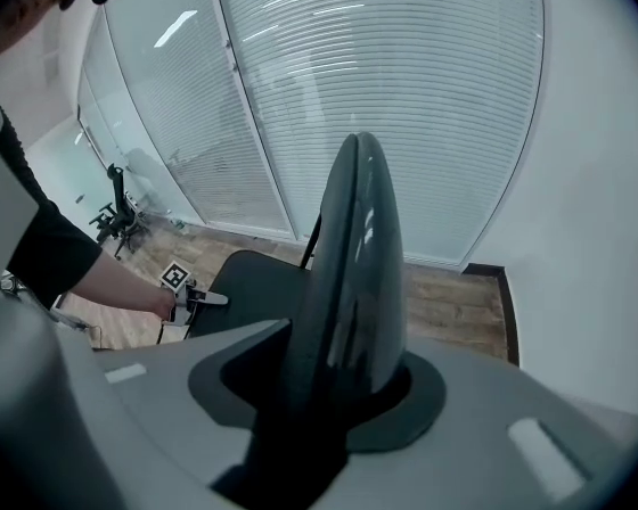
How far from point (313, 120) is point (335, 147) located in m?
0.142

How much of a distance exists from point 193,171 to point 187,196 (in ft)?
1.330

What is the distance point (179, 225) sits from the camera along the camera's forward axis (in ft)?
5.531

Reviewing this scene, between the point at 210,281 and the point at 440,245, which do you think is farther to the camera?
the point at 210,281

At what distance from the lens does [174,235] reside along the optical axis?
65.02 inches

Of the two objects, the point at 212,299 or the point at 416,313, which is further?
the point at 416,313

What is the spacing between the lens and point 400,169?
609 mm

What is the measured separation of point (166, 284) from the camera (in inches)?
14.14

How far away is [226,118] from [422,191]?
3.275ft

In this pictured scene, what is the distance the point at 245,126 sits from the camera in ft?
2.149

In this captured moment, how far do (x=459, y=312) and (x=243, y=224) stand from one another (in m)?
1.606

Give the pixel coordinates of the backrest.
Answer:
(352, 266)

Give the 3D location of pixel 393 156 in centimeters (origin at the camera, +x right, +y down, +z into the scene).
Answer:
(29.6, -38.5, 57.9)

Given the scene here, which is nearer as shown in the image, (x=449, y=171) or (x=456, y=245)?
(x=449, y=171)

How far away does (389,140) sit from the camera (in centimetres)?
53.7

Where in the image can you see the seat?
(250,280)

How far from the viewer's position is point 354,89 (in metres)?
0.430

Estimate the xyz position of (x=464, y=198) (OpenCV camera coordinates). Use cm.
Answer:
(62.8, -23.0, 58.3)

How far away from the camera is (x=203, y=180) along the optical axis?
1.064m
